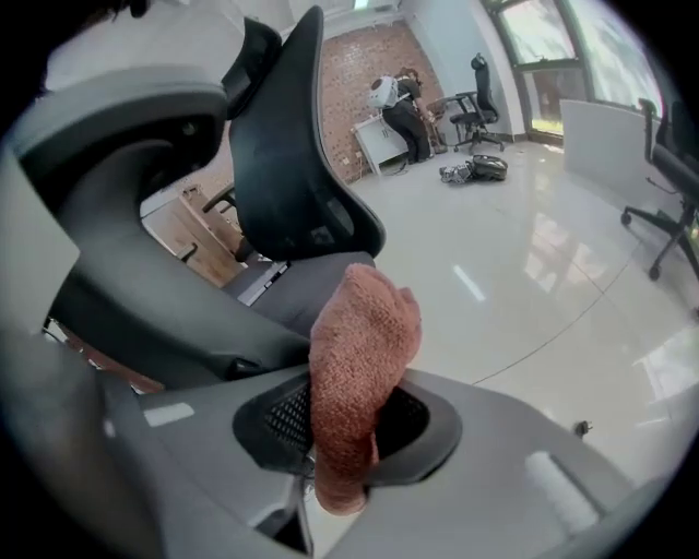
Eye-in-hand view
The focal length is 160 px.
> Tell me which of the spot at pixel column 404, row 162 and the cloth at column 360, row 340 sits nearer to the lens. Answer in JSON.
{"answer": "cloth at column 360, row 340"}
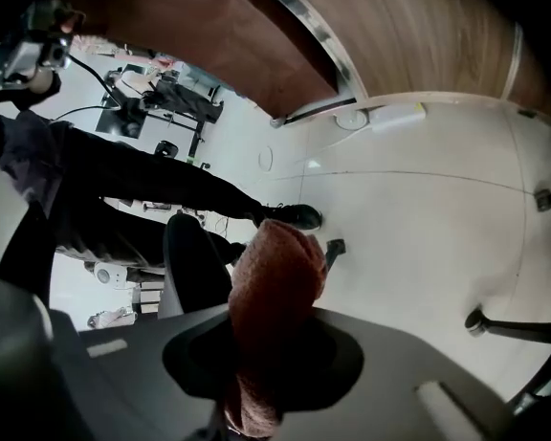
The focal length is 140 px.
> Tell me which of the spot at pixel column 359, row 157 and the cloth at column 275, row 267 sits nearer to the lens. Answer in JSON.
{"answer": "cloth at column 275, row 267"}
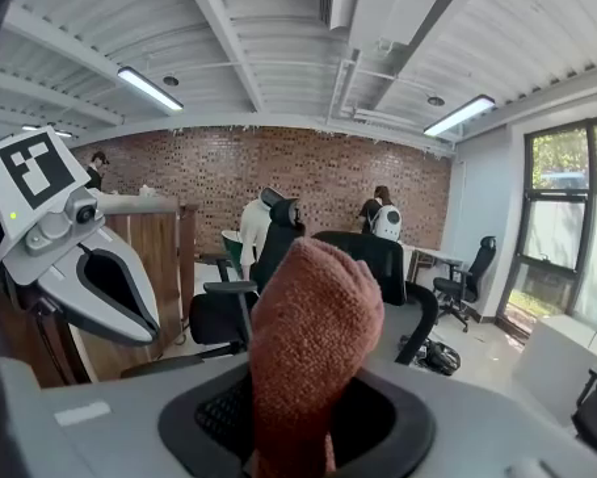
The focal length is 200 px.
> Tell me which of the spot at pixel column 239, row 109 and the spot at pixel column 142, row 351 sits nearer to the lens. Answer in JSON.
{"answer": "spot at pixel column 142, row 351"}
